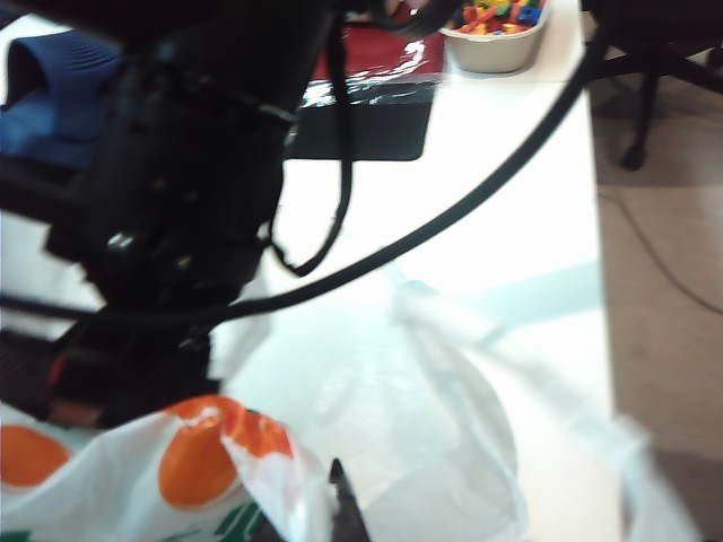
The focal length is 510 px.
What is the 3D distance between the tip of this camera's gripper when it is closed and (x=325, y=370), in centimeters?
26.7

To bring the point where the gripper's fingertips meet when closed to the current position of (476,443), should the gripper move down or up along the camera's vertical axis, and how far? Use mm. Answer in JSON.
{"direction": "down", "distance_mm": 66}

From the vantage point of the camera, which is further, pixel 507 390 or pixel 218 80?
pixel 507 390

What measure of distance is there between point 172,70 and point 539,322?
0.290 m

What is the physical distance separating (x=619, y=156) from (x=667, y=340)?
652mm

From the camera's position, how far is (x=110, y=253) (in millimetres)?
150

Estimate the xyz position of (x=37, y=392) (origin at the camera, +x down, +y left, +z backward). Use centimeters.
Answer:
(2.8, 7.7, -11.9)

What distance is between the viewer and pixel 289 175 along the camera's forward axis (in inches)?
19.75

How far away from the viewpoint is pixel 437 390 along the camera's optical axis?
337mm

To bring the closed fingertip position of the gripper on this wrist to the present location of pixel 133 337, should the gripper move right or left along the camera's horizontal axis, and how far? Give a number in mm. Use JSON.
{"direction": "left", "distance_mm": 49}

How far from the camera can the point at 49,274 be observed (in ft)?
1.513

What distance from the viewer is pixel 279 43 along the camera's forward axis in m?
0.147

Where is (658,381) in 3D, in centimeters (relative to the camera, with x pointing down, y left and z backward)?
(23.8, -62.8, -112.9)

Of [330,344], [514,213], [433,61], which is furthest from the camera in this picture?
[433,61]

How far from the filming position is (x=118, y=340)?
0.124 m

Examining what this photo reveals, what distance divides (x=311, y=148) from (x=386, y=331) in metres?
0.236

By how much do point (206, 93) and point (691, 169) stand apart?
5.548 ft

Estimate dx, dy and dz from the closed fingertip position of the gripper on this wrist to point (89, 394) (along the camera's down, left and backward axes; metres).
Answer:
(-0.010, 0.054, -0.022)

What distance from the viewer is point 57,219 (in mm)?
150

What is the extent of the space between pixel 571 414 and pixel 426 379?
9.1 cm

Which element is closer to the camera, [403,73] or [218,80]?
[218,80]

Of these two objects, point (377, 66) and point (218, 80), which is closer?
point (218, 80)

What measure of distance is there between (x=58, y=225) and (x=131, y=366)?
0.058m

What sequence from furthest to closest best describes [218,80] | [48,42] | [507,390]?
[48,42]
[507,390]
[218,80]

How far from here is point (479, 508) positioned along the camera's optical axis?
0.286m

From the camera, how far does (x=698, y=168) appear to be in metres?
1.501

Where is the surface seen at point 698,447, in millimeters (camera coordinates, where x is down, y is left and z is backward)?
(352, -656, -1031)
